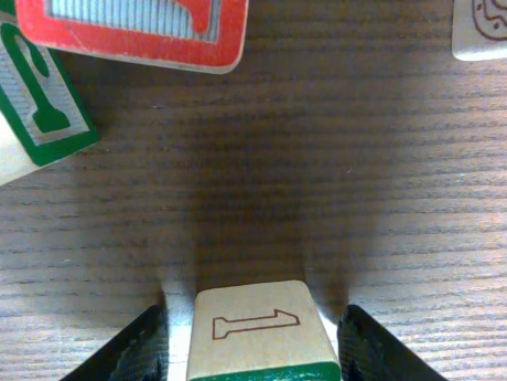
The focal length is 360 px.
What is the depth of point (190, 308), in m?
0.095
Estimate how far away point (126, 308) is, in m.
0.094
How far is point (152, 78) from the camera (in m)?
0.077
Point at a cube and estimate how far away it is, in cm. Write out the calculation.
Location: (261, 352)
Endpoints: (191, 339), (327, 339)
Span in pixels = 327 - 191 = 136 px
Actual span ≈ 2.8 cm
Depth = focal length * actual span / span in pixels = 360 * 2.8 / 136 = 7.4 cm
